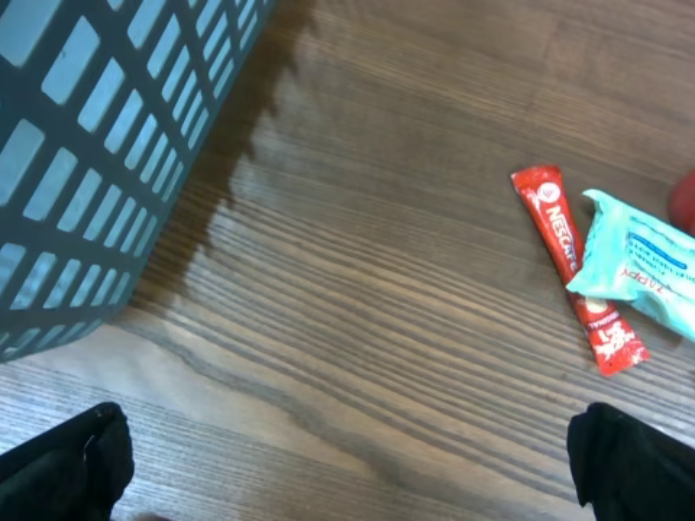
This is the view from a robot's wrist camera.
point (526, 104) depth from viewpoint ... 35.0 centimetres
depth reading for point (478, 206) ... 33.6 centimetres
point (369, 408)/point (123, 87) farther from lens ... Point (369, 408)
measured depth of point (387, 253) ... 32.9 centimetres
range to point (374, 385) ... 31.5 centimetres
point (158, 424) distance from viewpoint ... 30.7 centimetres
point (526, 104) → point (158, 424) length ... 34.4 centimetres
